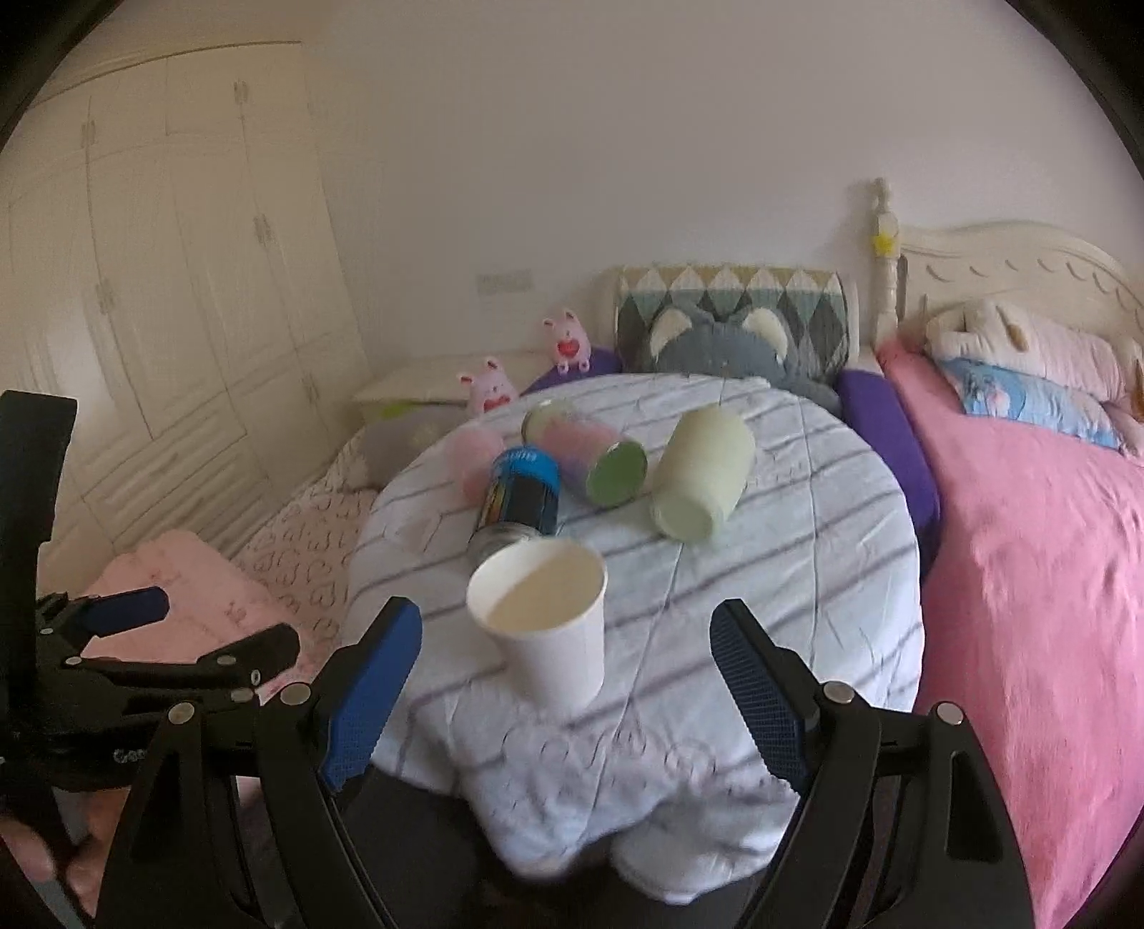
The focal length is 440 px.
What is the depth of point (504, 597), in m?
0.223
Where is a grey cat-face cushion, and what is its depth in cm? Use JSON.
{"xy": [688, 340], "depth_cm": 103.1}
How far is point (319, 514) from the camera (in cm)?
130.5
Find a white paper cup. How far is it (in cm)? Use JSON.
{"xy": [538, 594], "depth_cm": 22.2}
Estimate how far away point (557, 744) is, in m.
0.230
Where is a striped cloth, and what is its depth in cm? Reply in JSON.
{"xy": [661, 769], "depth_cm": 21.0}
